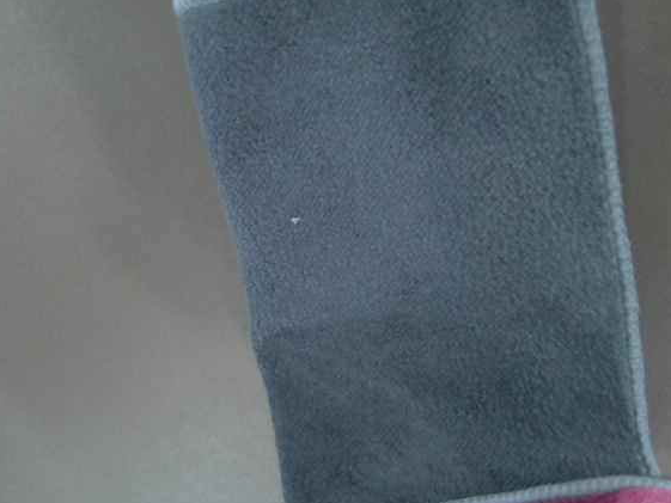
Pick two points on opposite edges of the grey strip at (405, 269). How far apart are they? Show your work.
Actual span ≈ 13.2 cm
Edge pixels: (249, 302), (625, 224)
Span in pixels = √((625 - 249)² + (302 - 224)²) = 384 px
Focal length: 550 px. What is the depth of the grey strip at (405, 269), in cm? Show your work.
Depth = focal length × actual span / span in pixels = 550 × 13.2 / 384 = 18.9 cm
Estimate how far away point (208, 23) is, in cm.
18.6
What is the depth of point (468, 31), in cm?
16.6
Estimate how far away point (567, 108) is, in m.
0.165
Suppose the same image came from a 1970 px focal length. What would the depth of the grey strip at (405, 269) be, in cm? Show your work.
Depth = focal length × actual span / span in pixels = 1970 × 13.2 / 384 = 67.7 cm
